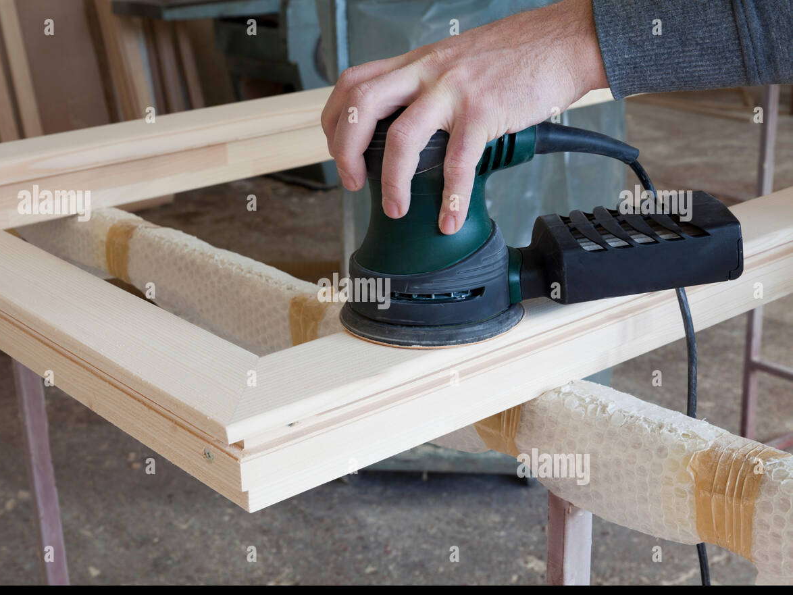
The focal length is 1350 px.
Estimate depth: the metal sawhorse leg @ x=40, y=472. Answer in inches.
approximately 57.6 in
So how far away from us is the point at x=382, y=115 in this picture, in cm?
approximately 86.9 cm
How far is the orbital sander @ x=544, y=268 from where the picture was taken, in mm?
approximately 926 mm
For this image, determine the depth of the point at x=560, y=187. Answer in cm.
approximately 178.0 cm
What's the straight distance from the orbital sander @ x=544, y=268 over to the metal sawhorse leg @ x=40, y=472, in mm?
approximately 742 mm
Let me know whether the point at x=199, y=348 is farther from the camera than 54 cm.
yes
